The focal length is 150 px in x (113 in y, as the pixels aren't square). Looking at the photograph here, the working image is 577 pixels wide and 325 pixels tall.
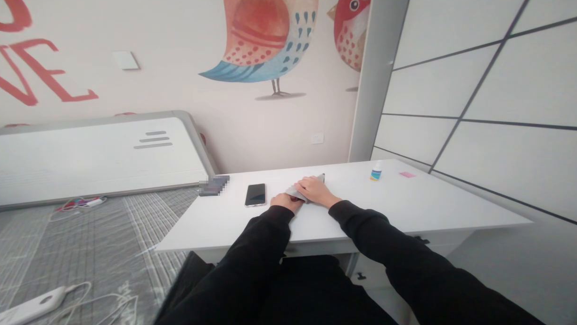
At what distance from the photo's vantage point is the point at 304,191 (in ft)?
1.442

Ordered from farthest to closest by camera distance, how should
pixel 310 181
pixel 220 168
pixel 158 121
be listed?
pixel 220 168, pixel 158 121, pixel 310 181

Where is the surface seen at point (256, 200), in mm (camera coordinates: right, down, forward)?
(-110, 175, 502)

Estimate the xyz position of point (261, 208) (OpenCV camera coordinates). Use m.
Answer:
(-0.086, 0.196, 0.470)

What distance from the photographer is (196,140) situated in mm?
820

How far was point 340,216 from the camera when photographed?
37.0 centimetres

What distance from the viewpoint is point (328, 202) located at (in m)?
0.429

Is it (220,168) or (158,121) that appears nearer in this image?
(158,121)

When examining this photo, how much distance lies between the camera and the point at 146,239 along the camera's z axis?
0.558 meters

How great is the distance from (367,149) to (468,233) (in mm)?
673

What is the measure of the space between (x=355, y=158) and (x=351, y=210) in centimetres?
81.6

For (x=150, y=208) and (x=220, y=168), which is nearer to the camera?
(x=150, y=208)

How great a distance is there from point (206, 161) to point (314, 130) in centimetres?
75.2

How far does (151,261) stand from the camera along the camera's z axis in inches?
18.42

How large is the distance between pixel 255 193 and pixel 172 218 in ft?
1.605

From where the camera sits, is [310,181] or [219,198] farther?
[219,198]

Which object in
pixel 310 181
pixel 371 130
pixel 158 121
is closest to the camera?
pixel 310 181

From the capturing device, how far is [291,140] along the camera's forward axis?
1.067 meters

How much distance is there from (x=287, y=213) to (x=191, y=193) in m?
0.776

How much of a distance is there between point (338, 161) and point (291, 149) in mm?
400

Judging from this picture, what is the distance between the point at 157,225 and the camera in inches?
24.68

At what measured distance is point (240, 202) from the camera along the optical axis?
500mm

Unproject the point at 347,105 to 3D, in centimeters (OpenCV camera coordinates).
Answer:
(37.1, -48.3, 100.0)
